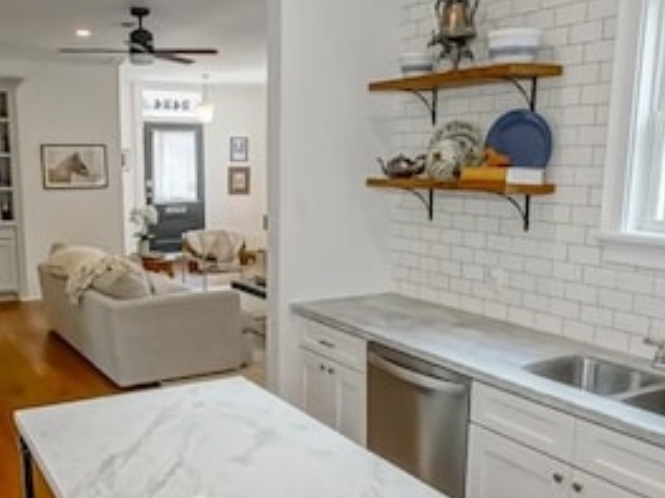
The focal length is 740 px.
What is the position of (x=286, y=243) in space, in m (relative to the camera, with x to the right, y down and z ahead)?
(-0.22, -0.02, 3.51)

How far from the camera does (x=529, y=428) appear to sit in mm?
2319

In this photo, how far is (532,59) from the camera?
293 centimetres

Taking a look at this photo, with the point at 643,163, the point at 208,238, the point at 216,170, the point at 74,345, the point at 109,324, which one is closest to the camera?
the point at 643,163

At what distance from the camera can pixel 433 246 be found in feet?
11.9

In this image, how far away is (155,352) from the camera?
5.04m

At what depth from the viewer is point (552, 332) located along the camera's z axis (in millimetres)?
3019

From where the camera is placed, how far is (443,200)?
3527 mm

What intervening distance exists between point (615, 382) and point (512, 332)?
52cm

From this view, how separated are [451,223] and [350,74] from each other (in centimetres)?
87

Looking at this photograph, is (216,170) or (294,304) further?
(216,170)

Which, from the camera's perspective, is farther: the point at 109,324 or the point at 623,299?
the point at 109,324

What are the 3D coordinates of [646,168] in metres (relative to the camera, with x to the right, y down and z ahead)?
(1.13, -0.29, 2.74)

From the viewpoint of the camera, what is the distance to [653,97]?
8.87ft

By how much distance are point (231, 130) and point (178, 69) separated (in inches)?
58.5

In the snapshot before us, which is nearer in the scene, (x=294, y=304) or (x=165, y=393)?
(x=165, y=393)

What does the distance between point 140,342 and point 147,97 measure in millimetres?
6677

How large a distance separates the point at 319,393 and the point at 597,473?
1.53 meters

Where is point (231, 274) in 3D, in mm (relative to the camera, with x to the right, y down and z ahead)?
(-1265, 326, 9061)

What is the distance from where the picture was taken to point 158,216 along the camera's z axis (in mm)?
10748

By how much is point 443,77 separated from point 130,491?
222 cm

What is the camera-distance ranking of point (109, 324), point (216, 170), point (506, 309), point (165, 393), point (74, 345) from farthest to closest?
point (216, 170) → point (74, 345) → point (109, 324) → point (506, 309) → point (165, 393)

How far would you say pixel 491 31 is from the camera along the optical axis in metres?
3.23
